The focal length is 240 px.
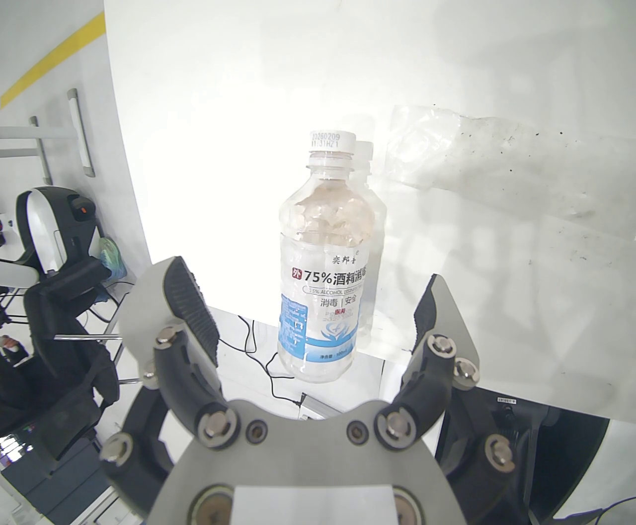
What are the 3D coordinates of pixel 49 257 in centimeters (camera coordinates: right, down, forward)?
(-147.4, -4.3, 124.9)

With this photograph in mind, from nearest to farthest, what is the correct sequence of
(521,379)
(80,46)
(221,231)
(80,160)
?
1. (521,379)
2. (221,231)
3. (80,46)
4. (80,160)

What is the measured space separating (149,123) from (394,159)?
10.41 inches

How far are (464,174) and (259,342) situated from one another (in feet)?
3.926

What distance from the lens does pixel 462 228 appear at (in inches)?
6.32

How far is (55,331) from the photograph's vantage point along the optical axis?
1086 mm

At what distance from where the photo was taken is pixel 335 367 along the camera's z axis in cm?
18.1

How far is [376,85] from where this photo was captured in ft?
0.504

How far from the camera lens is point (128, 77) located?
0.242 metres

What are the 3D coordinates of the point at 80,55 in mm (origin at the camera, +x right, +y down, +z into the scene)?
(-1202, -1098, 1089)

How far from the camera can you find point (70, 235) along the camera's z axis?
4.269ft

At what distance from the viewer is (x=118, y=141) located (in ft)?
3.875

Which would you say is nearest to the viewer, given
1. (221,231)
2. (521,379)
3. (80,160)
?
(521,379)

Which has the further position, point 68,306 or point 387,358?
point 68,306

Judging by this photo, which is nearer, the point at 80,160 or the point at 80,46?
the point at 80,46

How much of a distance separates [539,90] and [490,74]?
0.093 feet

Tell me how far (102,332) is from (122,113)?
2354 millimetres

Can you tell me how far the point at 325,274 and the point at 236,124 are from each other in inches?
6.33

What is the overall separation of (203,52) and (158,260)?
0.824ft

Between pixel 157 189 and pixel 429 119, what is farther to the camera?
pixel 157 189

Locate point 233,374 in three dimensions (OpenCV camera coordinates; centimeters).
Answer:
(-44.3, 64.2, 138.1)

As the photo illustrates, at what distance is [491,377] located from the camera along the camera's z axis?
0.607 feet

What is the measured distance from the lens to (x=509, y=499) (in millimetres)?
487
